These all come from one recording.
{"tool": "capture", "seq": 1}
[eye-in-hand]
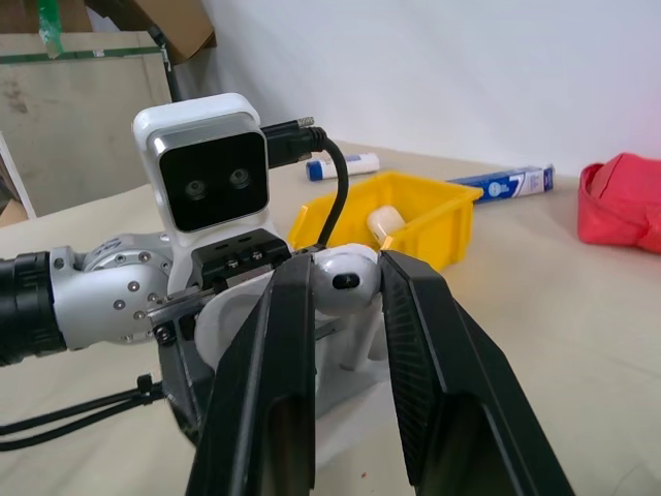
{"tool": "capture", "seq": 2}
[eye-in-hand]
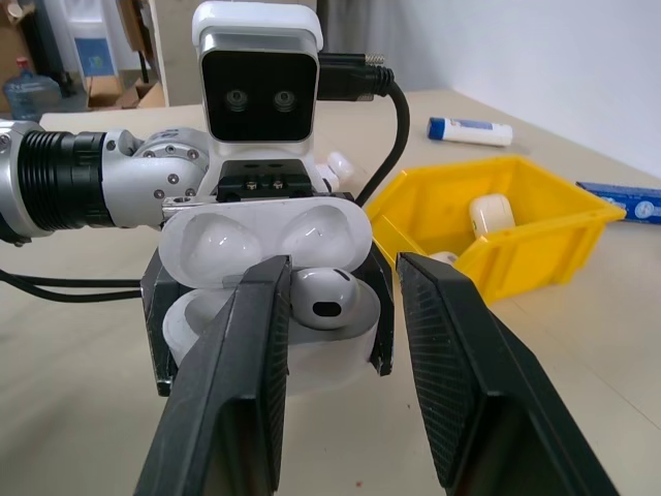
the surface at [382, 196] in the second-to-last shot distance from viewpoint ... 51.5 cm.
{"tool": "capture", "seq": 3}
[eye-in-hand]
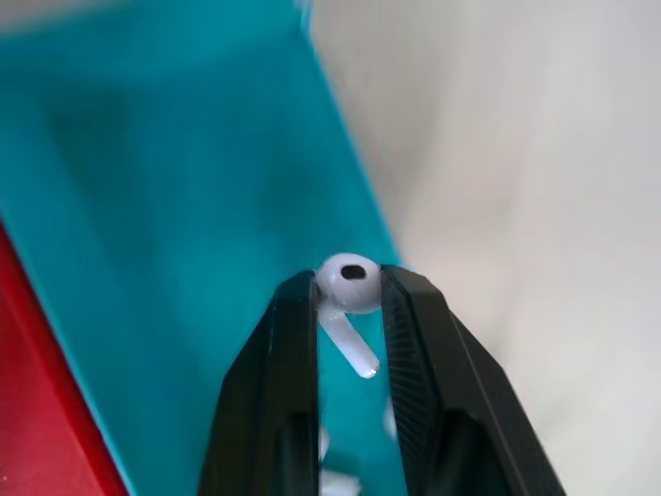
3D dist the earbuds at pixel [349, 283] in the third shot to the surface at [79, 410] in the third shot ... 7.8 cm.
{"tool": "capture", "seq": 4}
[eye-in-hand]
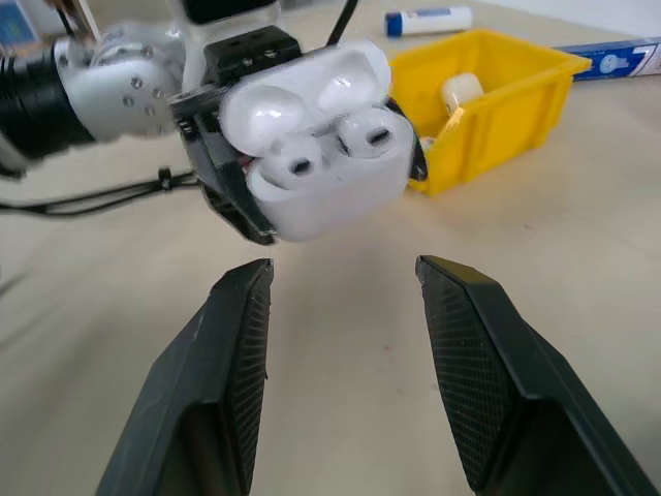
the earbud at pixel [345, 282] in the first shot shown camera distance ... 9.6 cm.
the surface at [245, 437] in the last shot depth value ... 6.6 cm.
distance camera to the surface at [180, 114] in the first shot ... 15.7 cm.
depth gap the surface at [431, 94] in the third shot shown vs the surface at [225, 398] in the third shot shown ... 8.2 cm.
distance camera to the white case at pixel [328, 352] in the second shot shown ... 10.7 cm.
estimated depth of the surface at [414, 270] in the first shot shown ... 8.3 cm.
